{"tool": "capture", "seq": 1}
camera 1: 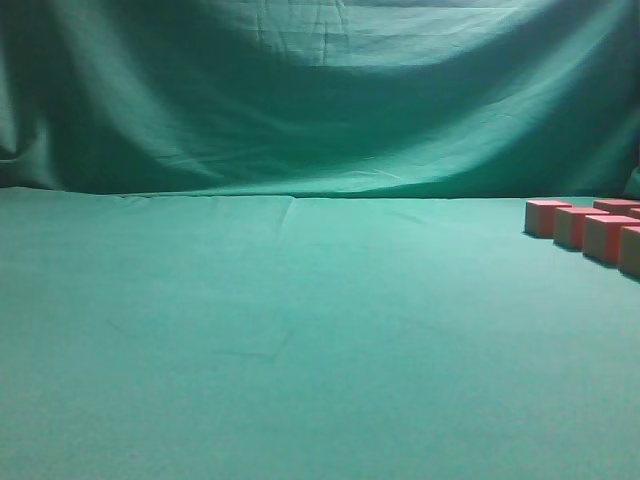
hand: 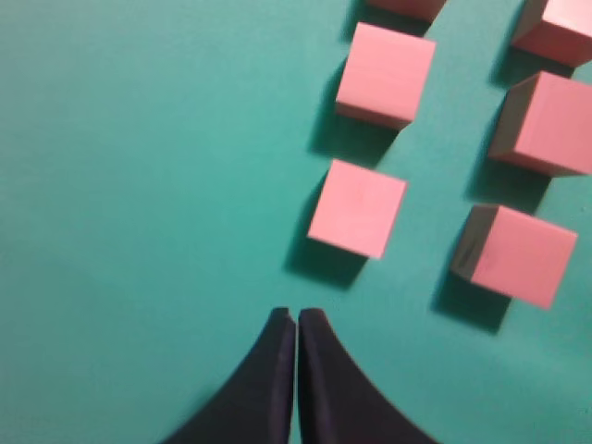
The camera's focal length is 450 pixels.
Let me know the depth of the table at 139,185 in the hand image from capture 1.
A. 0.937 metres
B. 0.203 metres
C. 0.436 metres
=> B. 0.203 metres
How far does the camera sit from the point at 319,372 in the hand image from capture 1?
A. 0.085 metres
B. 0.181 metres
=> A. 0.085 metres
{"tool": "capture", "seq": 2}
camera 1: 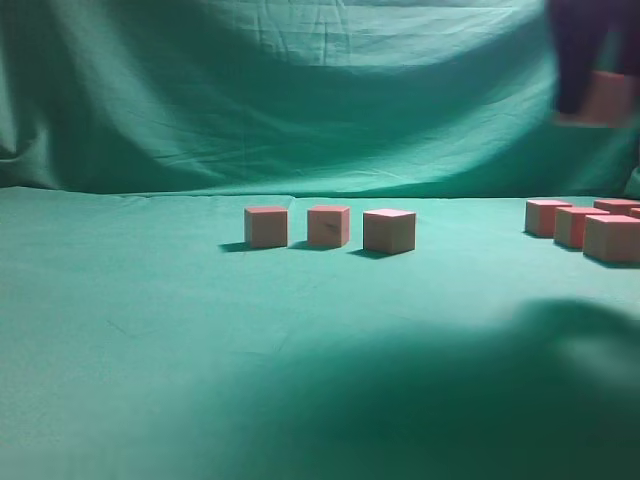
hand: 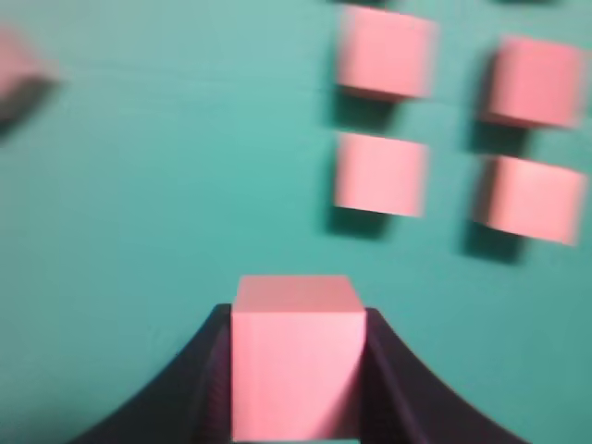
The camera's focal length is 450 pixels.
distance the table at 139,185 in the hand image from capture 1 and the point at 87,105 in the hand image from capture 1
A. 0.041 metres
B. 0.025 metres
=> A. 0.041 metres
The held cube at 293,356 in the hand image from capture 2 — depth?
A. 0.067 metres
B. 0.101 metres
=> B. 0.101 metres
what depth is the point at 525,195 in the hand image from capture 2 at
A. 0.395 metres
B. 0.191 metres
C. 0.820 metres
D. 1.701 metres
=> B. 0.191 metres
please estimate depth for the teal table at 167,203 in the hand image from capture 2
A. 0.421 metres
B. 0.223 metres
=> B. 0.223 metres
